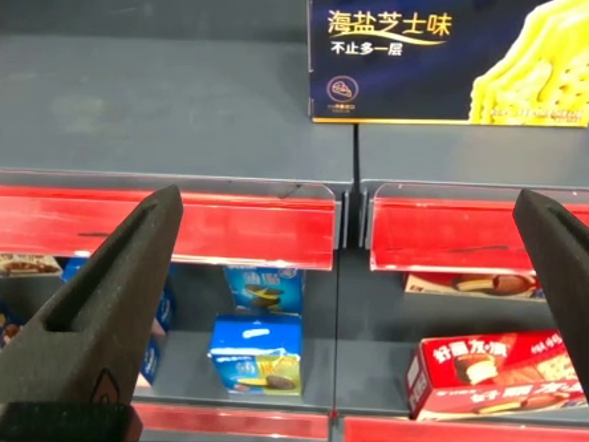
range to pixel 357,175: 238mm.
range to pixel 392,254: 238mm.
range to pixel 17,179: 246mm.
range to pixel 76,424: 63mm.
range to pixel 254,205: 233mm.
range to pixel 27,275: 644mm.
